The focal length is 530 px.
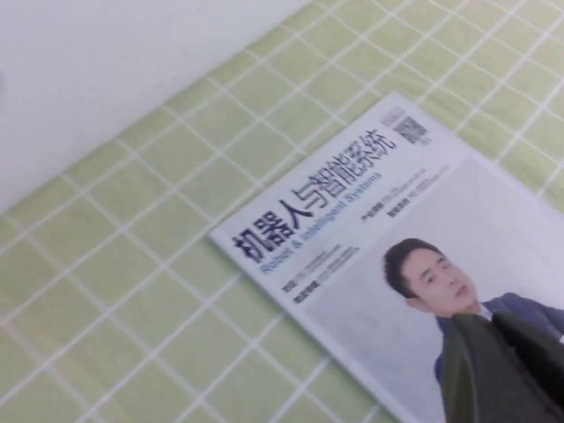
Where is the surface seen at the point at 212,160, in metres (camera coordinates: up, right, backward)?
(0.048, -0.055, -0.445)

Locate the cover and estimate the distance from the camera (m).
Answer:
(352,229), 0.419 m

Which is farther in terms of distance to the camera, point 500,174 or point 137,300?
point 500,174

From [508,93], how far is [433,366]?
0.30m

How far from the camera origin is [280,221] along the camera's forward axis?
16.42 inches

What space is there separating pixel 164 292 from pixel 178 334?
33 millimetres

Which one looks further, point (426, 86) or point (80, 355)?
point (426, 86)

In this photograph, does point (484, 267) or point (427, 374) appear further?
point (484, 267)

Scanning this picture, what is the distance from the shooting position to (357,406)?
0.35m

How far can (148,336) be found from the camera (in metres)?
0.36

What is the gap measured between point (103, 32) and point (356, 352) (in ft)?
0.88

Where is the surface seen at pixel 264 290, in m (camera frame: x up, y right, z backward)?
(-0.052, -0.010, -0.384)

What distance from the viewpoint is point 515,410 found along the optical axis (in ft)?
0.24

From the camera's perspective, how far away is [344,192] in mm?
438

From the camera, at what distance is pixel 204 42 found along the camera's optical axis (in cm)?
43.3

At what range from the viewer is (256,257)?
0.40 meters

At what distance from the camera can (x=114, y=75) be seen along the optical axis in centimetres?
37.7

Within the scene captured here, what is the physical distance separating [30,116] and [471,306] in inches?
13.00
